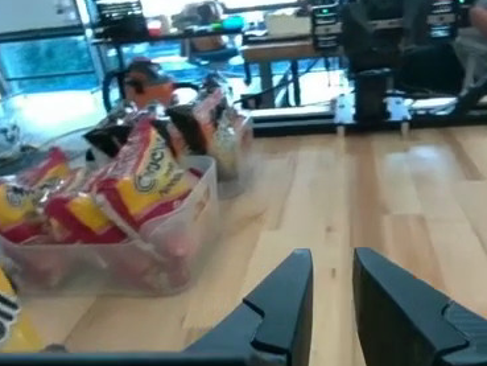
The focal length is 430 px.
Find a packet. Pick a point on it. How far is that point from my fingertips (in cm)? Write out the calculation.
Where the fingertips would meet: pixel (330, 267), depth ≈ 11.0 cm
Packet: pixel (3, 200), depth ≈ 37.9 cm
Ahead = object depth - fingertip depth = 37.9 - 11.0 = 26.9 cm
Right of the fingertips ≈ -26.7 cm
Down from the fingertips ≈ -1.2 cm
Total distance = √(ahead² + right² + down²) = √(26.9² + (-26.7)² + (-1.2)²) = 37.9 cm
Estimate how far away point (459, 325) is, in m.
0.065
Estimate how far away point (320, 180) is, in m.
0.578
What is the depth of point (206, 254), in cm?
42.3
